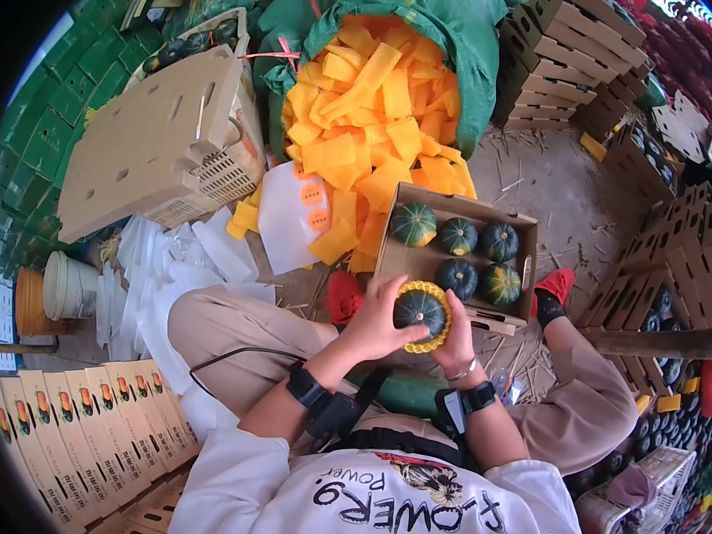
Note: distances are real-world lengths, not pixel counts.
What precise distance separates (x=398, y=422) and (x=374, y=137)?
536 mm

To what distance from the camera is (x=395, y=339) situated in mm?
346

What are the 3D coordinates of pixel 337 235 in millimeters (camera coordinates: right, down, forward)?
(-45, -76, 656)

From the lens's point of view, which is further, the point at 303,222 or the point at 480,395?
the point at 303,222

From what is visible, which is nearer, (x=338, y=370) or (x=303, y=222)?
(x=338, y=370)

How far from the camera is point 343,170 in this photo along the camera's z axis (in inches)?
23.13

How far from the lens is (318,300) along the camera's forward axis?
0.690 meters

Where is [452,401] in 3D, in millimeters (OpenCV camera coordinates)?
(125, 180, 317)

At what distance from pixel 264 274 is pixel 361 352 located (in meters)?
0.467

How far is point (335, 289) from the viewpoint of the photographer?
66.4cm

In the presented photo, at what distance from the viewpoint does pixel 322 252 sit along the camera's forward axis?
2.243ft

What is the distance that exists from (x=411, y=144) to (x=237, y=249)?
536mm

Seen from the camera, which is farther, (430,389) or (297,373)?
(430,389)

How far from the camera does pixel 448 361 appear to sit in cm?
36.4

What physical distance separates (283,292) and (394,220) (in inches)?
14.43

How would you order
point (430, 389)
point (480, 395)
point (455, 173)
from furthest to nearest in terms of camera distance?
point (455, 173)
point (430, 389)
point (480, 395)

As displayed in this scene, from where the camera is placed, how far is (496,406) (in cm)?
32.1

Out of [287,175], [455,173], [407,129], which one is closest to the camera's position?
[407,129]

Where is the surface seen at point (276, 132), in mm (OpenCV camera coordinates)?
(-218, -356, 643)

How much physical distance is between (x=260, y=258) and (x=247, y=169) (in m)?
0.244

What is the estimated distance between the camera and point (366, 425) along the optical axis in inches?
13.06

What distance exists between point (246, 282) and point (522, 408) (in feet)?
2.339

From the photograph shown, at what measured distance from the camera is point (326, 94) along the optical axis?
1.853 feet
